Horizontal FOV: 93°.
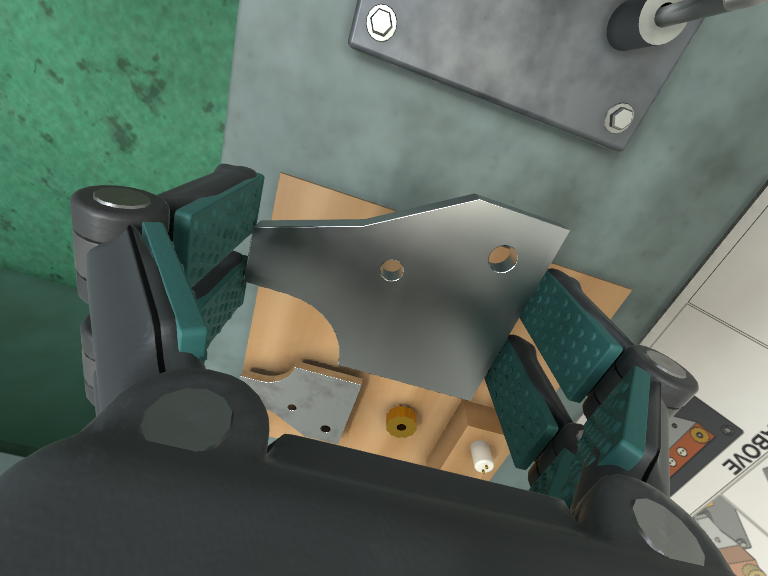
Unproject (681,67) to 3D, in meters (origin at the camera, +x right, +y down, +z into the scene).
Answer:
(0.171, -0.127, 0.211)

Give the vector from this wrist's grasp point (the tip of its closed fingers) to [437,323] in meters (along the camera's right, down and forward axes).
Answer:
(0.019, 0.011, 0.006)

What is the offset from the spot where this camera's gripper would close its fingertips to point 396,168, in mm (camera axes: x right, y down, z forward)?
(7, -80, 112)

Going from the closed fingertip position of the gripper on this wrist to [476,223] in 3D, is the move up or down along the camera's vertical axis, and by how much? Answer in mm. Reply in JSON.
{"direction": "up", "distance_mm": 23}

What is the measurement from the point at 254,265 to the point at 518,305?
0.307 feet

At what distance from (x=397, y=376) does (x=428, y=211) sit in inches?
2.64

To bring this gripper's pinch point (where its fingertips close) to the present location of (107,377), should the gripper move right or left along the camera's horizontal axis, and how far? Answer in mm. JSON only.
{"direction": "left", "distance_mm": 36}

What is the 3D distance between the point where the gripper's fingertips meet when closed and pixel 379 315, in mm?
10

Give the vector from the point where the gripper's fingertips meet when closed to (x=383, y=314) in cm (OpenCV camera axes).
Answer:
(-0.1, 0.8, 0.4)

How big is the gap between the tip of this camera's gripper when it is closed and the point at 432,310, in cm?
1.8

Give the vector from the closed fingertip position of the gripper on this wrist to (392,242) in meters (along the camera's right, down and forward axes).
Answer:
(0.002, -0.017, -0.008)

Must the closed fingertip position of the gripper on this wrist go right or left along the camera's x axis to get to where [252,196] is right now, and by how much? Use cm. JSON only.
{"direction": "left", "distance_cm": 4.1}

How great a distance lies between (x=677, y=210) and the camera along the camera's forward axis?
0.819 ft

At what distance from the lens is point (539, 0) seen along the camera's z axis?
18.2cm

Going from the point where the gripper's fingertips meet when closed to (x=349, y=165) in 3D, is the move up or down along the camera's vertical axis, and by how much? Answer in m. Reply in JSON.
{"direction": "up", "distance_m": 0.082}

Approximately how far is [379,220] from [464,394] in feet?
0.262

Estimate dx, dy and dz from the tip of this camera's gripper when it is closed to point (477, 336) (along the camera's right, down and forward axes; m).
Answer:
(0.034, 0.016, 0.008)

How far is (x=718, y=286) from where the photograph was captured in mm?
255

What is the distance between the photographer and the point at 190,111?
100.3 centimetres

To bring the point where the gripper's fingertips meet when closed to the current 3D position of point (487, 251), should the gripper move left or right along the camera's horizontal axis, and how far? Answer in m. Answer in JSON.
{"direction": "right", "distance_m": 0.034}
